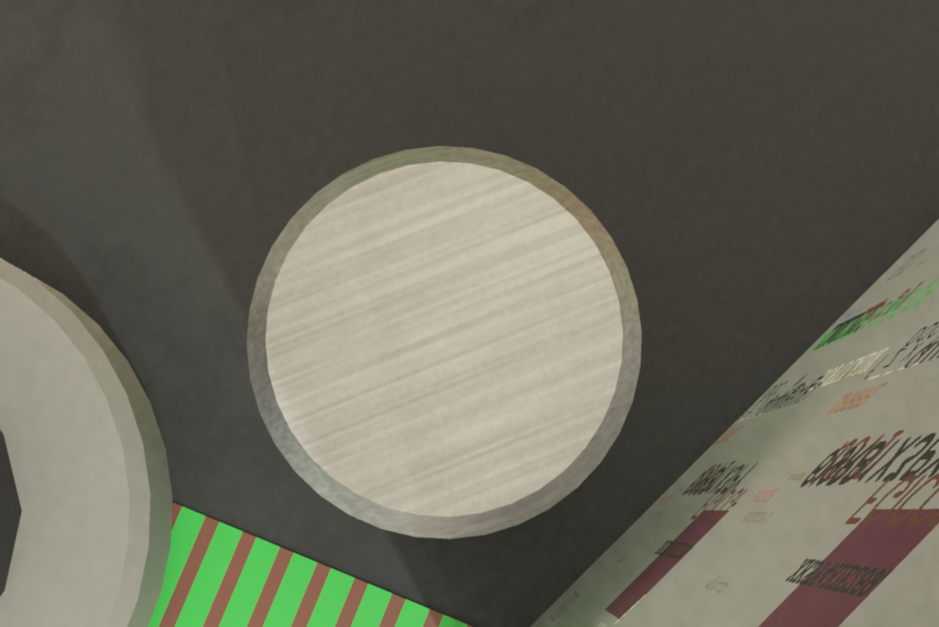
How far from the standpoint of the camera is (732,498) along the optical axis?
0.27m

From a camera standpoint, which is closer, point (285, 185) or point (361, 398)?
point (361, 398)

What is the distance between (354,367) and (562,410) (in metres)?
0.04

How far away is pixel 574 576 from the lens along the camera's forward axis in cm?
37.2

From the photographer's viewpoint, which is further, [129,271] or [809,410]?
[129,271]

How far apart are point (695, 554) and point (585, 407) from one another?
35 mm

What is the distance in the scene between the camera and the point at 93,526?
0.34 m

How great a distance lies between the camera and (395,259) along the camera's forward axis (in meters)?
0.27

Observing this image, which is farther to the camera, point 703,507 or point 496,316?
point 703,507

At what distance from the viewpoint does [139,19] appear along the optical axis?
0.39m

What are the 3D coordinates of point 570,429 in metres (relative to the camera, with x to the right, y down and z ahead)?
(0.018, 0.021, 0.267)

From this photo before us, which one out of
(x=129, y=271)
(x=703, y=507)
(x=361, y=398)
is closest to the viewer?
(x=361, y=398)

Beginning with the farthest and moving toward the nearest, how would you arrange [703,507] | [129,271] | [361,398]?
[129,271]
[703,507]
[361,398]

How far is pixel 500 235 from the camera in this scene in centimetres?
27.2

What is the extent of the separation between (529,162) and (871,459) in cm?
20.4

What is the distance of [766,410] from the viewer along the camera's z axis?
1.121ft

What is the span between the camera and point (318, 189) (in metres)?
0.39

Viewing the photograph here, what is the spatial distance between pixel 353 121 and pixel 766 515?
197 mm

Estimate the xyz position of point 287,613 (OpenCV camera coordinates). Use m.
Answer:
(-0.046, 0.076, 0.369)

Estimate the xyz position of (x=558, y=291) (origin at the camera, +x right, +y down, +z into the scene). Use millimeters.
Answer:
(17, -4, 270)

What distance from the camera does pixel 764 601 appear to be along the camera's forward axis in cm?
17.6

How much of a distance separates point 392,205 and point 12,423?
12.3 centimetres

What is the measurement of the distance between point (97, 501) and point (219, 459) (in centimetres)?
4.4
